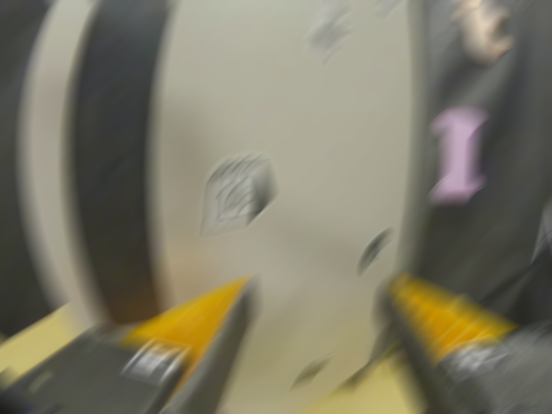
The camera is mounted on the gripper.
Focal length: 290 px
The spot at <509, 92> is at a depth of 69 centimeters.
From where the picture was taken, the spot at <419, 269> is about 93 centimeters away.
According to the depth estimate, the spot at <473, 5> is 62 centimeters from the camera.
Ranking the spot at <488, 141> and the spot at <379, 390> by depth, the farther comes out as the spot at <488, 141>.
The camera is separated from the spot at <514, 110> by 71 centimeters.
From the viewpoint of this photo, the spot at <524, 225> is 79 centimeters away.
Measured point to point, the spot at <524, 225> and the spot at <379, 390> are 85 centimeters apart.
